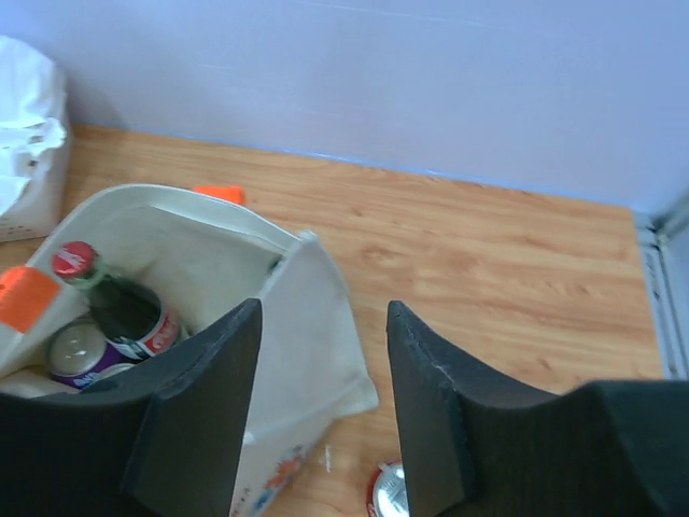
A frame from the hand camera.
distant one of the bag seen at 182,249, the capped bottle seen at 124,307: the bag
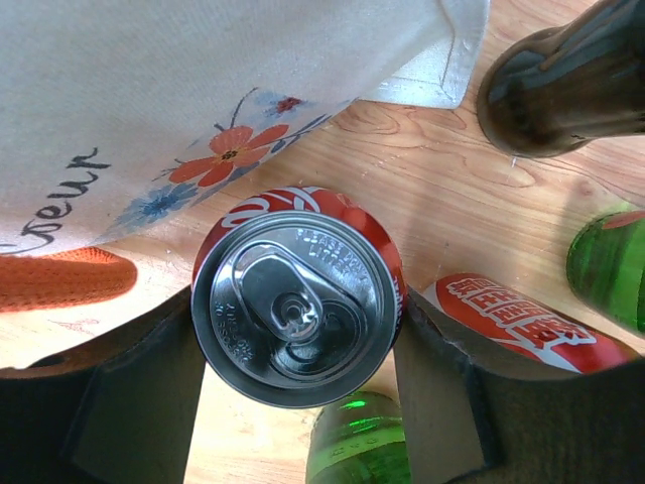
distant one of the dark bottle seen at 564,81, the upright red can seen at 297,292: the dark bottle
